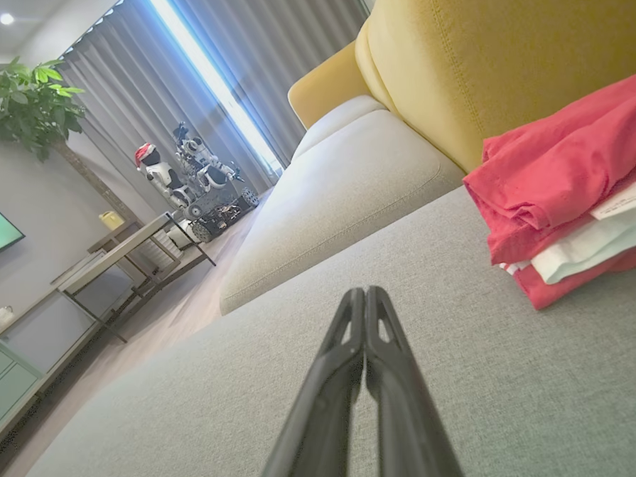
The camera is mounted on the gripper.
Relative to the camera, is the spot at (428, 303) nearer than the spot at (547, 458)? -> no
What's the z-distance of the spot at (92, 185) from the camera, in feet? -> about 11.6ft
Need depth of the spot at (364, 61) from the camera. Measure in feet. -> about 5.9ft
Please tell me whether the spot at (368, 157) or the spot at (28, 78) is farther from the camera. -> the spot at (28, 78)
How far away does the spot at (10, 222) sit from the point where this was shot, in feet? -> about 8.8ft
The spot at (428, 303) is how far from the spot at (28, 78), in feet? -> about 12.8ft
